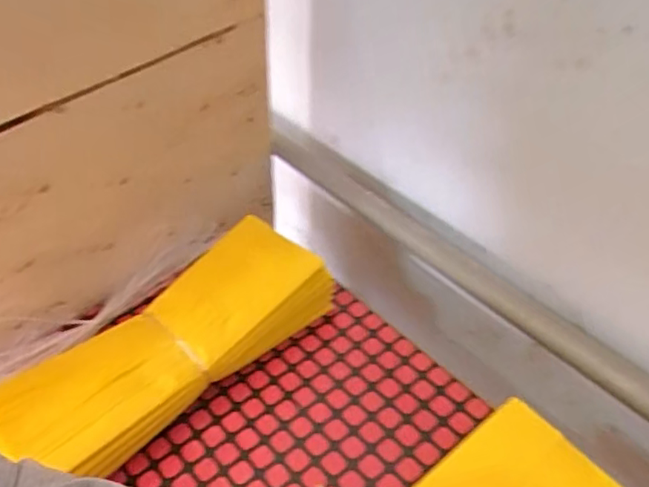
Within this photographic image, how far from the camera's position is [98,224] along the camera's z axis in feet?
2.33

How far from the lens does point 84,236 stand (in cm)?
70.0

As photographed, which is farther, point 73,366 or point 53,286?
point 53,286

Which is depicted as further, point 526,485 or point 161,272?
point 161,272

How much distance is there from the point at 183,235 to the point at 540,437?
0.53 meters

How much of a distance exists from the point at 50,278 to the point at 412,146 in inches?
22.04

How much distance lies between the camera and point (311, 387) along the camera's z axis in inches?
24.69

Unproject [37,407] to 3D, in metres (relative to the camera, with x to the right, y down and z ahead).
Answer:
(-0.275, 0.157, 0.550)

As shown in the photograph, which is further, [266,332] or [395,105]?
[395,105]

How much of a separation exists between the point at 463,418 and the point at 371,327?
150 millimetres

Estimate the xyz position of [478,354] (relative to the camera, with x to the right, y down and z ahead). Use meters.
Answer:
(0.213, 0.153, 0.810)

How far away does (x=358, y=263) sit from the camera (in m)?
1.10

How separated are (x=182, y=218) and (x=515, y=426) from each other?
50.6 centimetres

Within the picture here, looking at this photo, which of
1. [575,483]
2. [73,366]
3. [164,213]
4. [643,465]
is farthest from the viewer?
[164,213]

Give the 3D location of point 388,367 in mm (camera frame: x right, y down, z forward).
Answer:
(71, 137, 649)

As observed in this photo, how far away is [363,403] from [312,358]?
3.15 inches

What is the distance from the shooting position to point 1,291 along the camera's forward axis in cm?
62.9

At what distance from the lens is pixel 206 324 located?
24.48 inches

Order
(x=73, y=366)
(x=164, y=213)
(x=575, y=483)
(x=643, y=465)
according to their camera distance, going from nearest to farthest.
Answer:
(x=575, y=483) < (x=73, y=366) < (x=643, y=465) < (x=164, y=213)

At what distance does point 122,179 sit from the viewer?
0.70 meters

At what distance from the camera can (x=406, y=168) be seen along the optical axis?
98.6 centimetres

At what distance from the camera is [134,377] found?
56.7cm

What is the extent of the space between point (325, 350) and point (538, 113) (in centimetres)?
37.6
